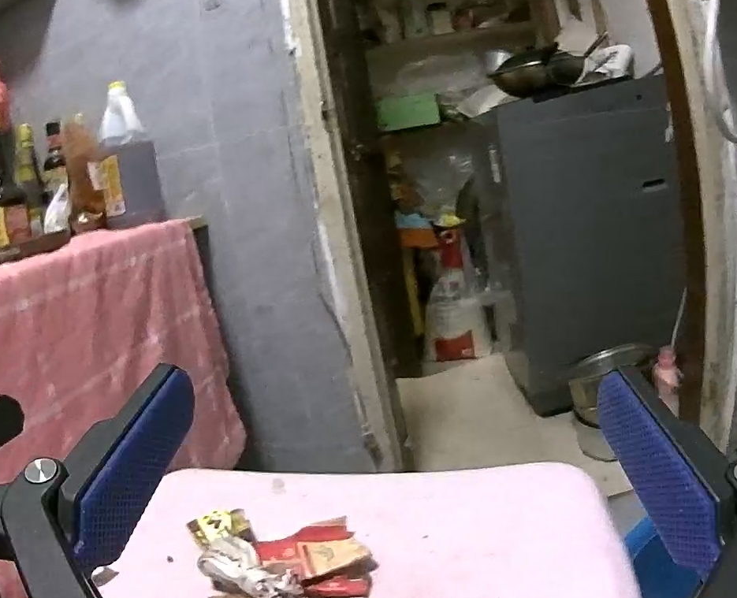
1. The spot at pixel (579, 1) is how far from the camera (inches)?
Its depth is about 57.8 in.
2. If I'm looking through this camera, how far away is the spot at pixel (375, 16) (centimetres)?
I'd estimate 181.2 cm.
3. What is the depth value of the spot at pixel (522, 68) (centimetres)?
Around 123.8 cm.
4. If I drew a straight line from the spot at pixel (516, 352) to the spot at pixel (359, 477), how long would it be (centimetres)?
104.4 cm or so.
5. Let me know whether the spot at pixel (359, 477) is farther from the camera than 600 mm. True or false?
False.
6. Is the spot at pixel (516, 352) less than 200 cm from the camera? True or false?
True.
